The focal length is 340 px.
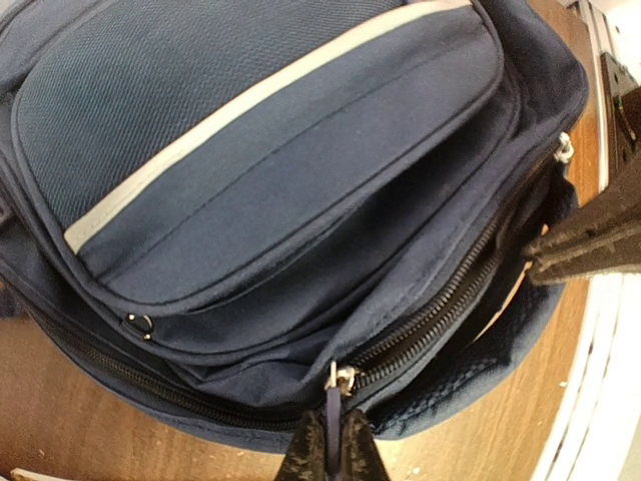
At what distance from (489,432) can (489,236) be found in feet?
0.48

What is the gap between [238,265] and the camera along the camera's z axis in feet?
0.35

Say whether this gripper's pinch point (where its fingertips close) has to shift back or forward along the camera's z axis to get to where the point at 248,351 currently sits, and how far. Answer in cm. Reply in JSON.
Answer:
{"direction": "forward", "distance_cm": 2.0}

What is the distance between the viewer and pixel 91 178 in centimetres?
10.5

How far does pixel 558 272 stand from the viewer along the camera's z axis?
0.281 ft

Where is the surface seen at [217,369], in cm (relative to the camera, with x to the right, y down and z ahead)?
(-4.0, 4.3, 11.2)

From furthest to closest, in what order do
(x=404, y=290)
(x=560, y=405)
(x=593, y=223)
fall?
1. (x=560, y=405)
2. (x=404, y=290)
3. (x=593, y=223)

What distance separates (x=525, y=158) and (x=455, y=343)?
78 millimetres

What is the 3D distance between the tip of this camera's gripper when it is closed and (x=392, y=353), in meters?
0.03

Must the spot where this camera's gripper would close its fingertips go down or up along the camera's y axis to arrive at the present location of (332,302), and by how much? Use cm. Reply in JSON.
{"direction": "up", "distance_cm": 3.5}

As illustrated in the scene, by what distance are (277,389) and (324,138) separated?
3.47 inches

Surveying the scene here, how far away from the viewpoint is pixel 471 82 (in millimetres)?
134

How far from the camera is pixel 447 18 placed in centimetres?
13.3

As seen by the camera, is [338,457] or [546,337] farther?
[546,337]

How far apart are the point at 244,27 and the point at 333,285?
0.11m

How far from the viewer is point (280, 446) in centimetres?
10.7

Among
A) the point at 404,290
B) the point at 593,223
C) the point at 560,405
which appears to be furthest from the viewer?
the point at 560,405

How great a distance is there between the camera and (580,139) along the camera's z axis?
0.23 metres

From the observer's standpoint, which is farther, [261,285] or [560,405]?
[560,405]

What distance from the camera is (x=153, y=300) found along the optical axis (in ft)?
0.34

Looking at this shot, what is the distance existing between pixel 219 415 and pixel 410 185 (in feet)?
0.37

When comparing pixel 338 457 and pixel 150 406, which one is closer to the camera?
pixel 338 457

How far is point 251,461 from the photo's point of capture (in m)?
0.15

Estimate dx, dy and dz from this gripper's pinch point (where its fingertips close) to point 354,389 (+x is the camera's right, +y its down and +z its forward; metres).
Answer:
(0.007, -0.011, 0.004)

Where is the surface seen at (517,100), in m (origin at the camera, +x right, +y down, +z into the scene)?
(0.099, -0.079, 0.146)

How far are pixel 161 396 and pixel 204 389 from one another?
1.9 centimetres

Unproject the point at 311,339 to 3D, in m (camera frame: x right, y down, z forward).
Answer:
(-0.006, 0.030, 0.111)
